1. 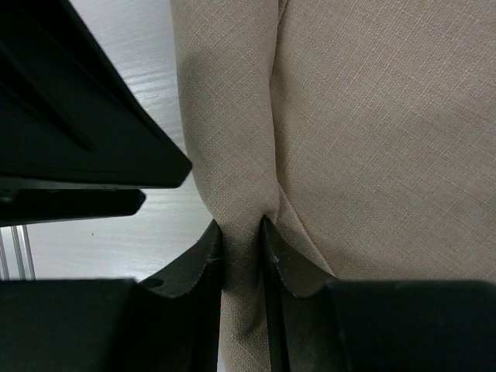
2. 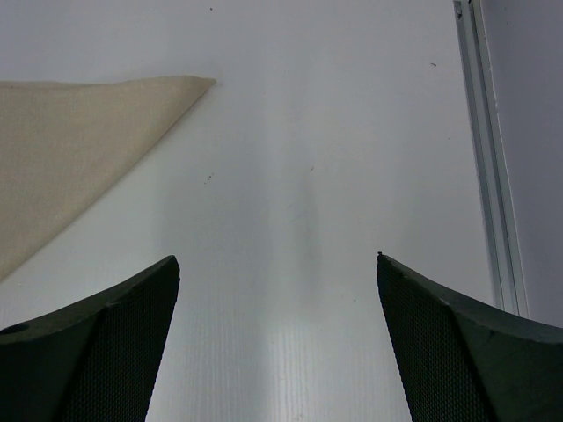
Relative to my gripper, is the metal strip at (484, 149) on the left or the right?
right

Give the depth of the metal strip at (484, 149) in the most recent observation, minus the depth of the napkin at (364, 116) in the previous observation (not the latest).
282 millimeters

